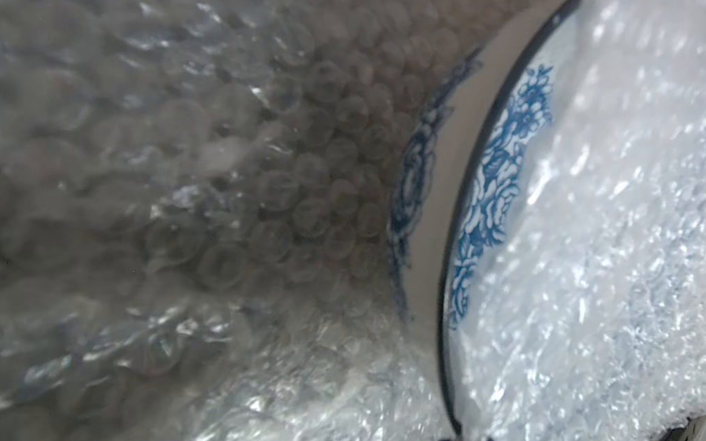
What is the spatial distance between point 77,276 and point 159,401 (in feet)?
0.098

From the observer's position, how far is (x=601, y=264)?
0.095 meters

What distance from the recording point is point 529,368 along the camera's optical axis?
0.298 feet

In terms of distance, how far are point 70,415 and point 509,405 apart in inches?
3.13

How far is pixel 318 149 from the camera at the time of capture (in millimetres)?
117

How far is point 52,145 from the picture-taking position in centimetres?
8.7

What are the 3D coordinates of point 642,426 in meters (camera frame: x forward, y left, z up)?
(0.126, -0.087, -0.059)

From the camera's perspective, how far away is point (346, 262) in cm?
12.9

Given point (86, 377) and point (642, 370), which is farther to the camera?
point (642, 370)

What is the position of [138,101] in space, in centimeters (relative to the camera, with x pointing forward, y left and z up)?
(9.3, 3.6, 2.0)

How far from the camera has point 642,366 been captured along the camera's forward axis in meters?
0.118

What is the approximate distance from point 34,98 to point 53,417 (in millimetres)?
51

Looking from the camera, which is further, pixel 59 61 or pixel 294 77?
pixel 294 77

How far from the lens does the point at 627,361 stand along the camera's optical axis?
0.113m

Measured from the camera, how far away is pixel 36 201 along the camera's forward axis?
0.088 m

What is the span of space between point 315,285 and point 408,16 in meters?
0.072
